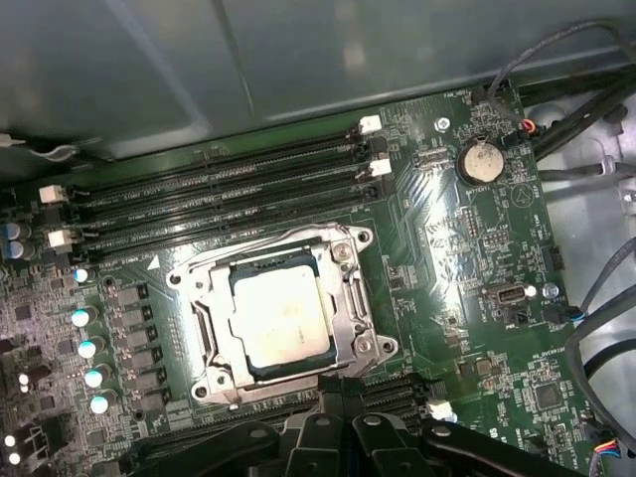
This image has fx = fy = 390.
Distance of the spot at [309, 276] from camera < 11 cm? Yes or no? no
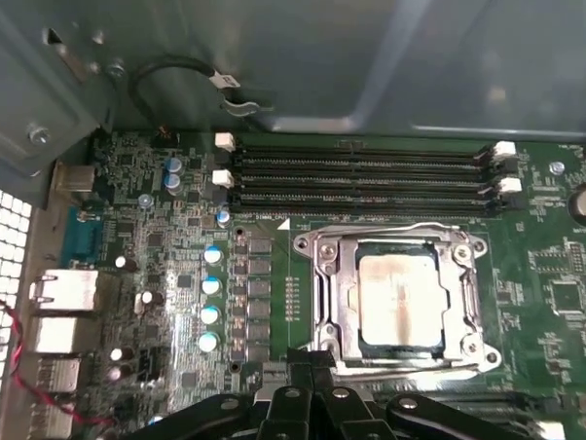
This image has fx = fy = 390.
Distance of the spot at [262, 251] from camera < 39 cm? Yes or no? yes
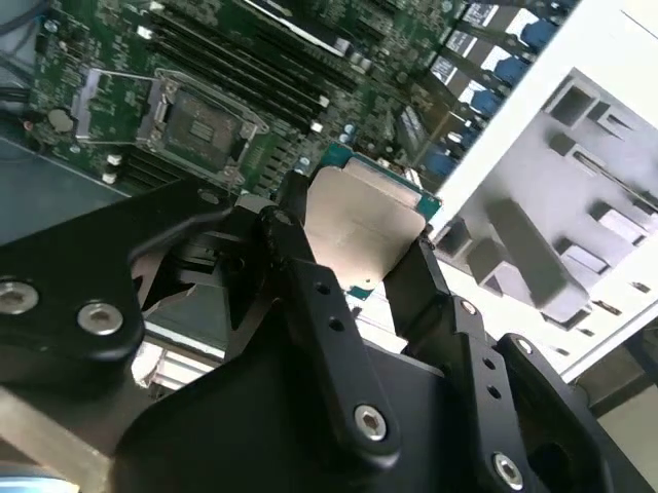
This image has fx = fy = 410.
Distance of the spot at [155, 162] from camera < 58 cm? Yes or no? yes
